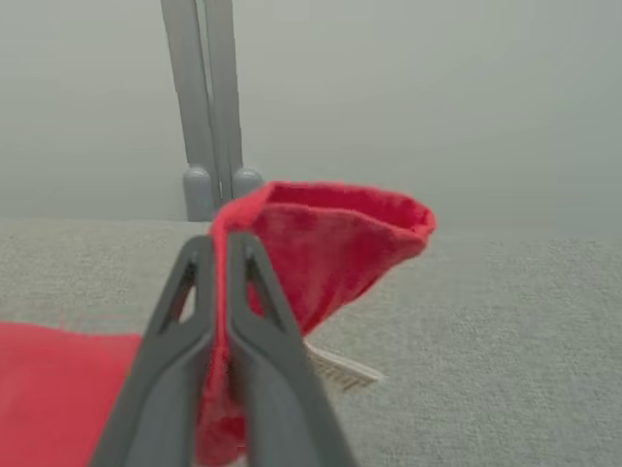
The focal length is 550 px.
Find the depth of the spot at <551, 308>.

It's 38.3 centimeters away.

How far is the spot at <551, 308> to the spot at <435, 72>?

The distance is about 33.1 centimeters.

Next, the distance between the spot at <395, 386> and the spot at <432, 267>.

I get 11.1 centimeters.

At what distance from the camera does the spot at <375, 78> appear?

Looks like 63.2 centimeters.

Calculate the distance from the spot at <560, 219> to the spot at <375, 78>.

I'd say 29.9 centimeters.

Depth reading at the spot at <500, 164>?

Estimated at 69.9 centimeters.

